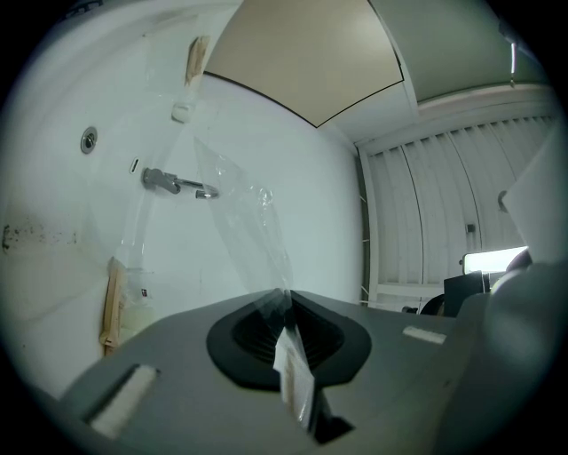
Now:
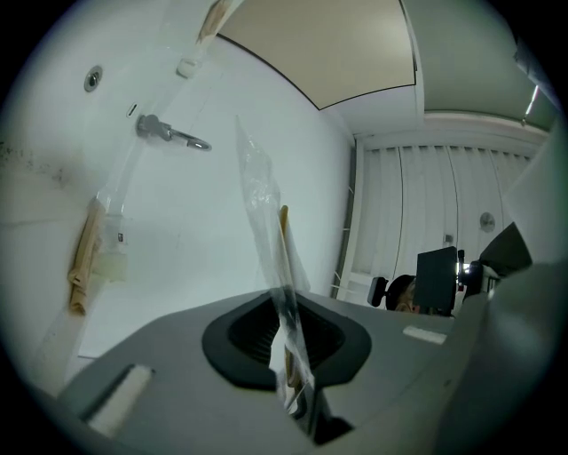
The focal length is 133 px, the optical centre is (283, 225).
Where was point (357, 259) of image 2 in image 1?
[382, 269]
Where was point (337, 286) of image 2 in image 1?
[366, 301]
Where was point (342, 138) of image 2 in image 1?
[343, 149]
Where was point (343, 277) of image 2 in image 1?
[370, 291]
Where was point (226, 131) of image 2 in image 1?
[231, 170]
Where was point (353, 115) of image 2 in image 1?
[350, 125]
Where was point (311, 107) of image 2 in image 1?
[307, 126]
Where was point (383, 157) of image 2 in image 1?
[388, 159]
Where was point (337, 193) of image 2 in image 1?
[350, 206]
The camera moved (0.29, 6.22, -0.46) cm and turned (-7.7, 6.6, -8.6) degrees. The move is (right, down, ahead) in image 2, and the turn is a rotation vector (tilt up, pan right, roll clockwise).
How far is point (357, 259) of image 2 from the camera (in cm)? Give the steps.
Same point in image 1: (382, 269)
Lens distortion: too large to triangulate
Depth by eye ≈ 158.5 cm
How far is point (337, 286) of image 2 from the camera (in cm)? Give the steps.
Same point in image 1: (366, 301)
Lens distortion: too large to triangulate
Depth by eye ≈ 152.0 cm
